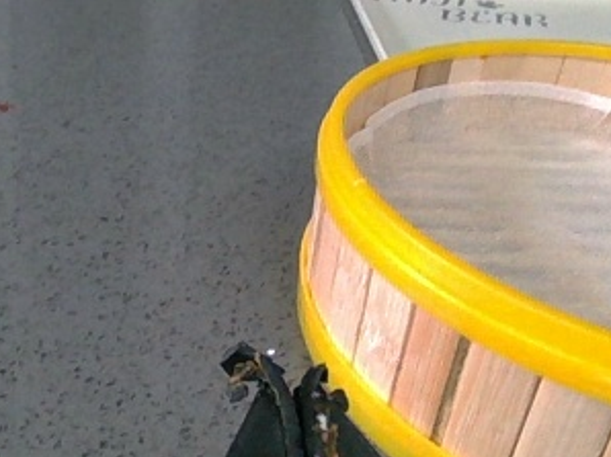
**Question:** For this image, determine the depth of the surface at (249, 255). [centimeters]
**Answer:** about 31.9 cm

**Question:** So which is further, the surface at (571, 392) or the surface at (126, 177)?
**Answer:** the surface at (126, 177)

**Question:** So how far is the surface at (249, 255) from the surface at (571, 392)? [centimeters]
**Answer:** about 15.2 cm

